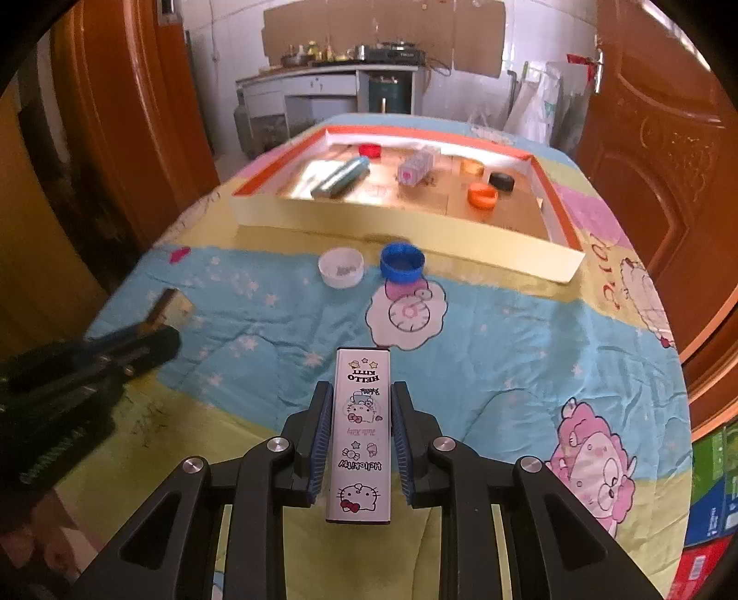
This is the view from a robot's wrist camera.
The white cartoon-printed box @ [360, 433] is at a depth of 10.6 centimetres.
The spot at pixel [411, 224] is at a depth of 19.4 centimetres.
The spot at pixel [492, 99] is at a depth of 137.6 centimetres.
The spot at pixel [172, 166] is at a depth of 23.6 centimetres.
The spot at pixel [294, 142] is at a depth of 40.0 centimetres.
